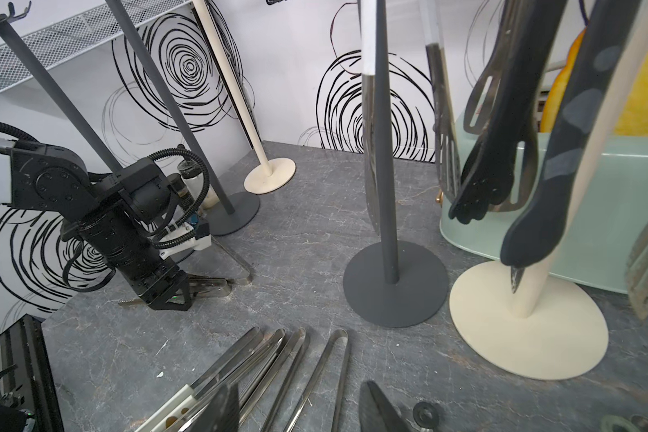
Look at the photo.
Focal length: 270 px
lateral offset of the pale green container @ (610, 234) from the gripper fingers (cm)? 28.8 right
